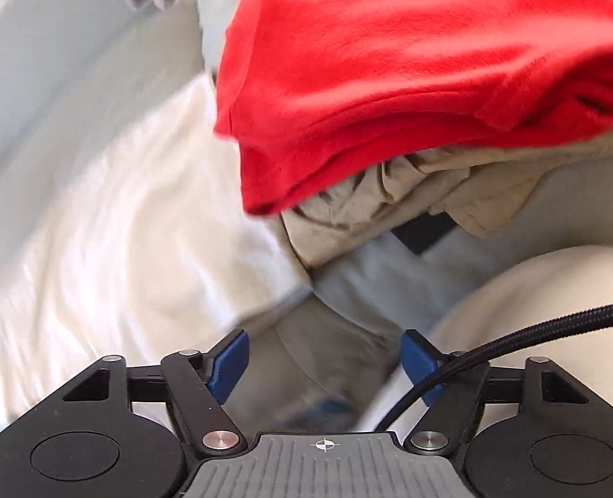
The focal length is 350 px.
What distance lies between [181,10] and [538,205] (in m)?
0.54

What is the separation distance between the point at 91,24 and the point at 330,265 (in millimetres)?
616

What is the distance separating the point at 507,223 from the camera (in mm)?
171

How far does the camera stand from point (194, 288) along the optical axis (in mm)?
231

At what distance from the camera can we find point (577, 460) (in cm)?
4.0

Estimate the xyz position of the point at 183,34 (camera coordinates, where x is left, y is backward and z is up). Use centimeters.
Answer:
(17.4, -40.1, 29.5)

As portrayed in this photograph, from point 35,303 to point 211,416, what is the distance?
1.354ft

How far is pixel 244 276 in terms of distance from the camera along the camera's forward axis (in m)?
0.22

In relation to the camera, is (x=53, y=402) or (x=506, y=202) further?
(x=506, y=202)

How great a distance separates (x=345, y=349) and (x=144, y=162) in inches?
10.54

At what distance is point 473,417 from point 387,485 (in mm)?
31

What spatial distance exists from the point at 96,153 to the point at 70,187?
60 millimetres

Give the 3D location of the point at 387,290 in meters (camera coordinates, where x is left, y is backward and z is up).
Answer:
(-0.049, -0.213, -0.025)

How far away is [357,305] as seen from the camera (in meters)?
0.22

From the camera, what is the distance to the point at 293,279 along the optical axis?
21.1cm

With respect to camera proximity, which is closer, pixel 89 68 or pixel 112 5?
pixel 112 5

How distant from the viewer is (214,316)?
219mm

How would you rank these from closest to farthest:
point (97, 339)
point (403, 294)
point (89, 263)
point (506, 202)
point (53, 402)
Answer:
point (53, 402)
point (506, 202)
point (403, 294)
point (97, 339)
point (89, 263)

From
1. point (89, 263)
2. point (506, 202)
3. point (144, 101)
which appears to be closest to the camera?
point (506, 202)

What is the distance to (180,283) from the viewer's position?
0.24 meters

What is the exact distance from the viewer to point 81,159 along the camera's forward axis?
1.323 feet

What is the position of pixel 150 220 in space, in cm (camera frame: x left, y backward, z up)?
(13.2, -28.0, 2.5)
